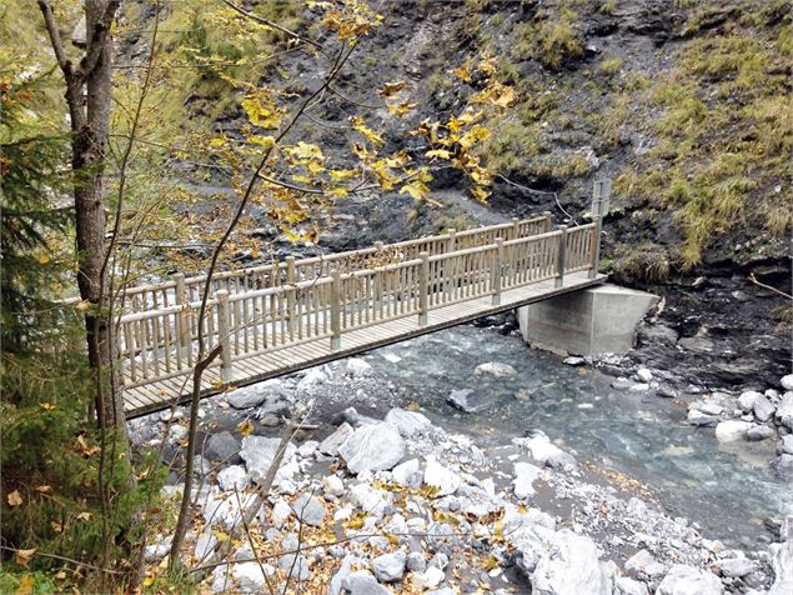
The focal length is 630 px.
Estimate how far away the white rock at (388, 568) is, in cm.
565.6
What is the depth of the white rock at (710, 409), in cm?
979.7
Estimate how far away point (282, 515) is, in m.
6.605
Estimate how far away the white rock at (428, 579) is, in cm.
567.2
